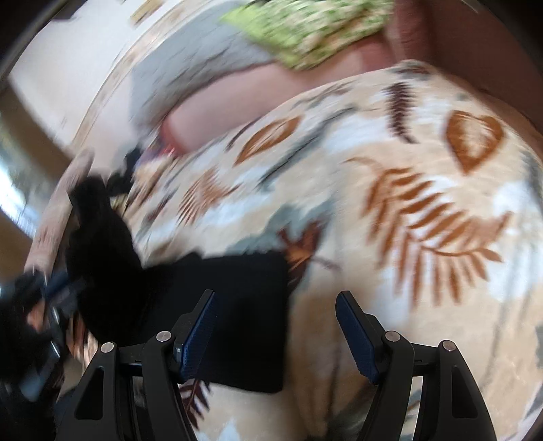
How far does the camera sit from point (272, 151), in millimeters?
340 millimeters

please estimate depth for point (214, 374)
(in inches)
5.9 inches

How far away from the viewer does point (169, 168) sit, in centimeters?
62.9 centimeters

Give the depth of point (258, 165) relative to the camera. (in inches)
13.1 inches

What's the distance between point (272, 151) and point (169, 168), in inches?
18.4 inches

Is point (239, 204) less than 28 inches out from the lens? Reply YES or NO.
YES

